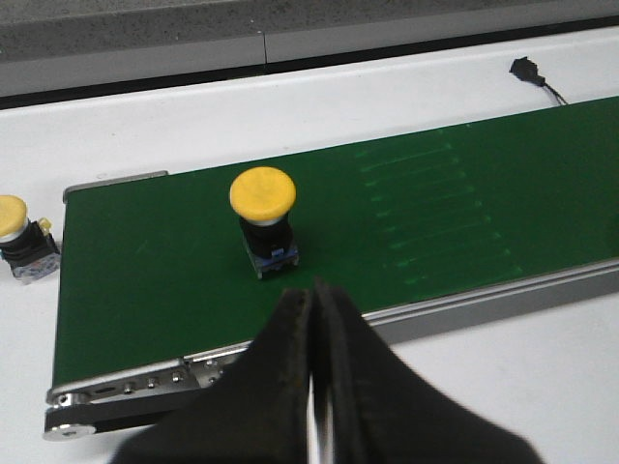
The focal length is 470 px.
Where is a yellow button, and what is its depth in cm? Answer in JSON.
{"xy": [263, 192], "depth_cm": 26.9}
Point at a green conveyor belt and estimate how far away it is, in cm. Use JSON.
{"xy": [465, 207], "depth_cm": 35.7}
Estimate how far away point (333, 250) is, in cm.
33.5
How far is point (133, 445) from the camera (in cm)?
5.7
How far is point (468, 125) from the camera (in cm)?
40.5
